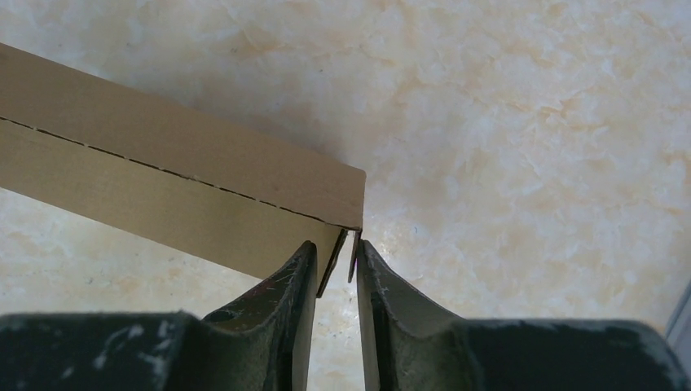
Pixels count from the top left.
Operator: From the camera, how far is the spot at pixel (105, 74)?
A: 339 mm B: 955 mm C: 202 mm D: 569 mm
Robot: A
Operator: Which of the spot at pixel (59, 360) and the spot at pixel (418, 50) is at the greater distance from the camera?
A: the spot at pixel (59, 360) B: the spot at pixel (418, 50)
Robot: B
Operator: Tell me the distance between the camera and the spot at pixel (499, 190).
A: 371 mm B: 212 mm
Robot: A
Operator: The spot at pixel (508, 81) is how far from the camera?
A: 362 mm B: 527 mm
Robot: A
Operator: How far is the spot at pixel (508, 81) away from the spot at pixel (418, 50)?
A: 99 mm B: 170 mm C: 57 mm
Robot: A
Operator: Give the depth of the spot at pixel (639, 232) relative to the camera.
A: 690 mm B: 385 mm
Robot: B
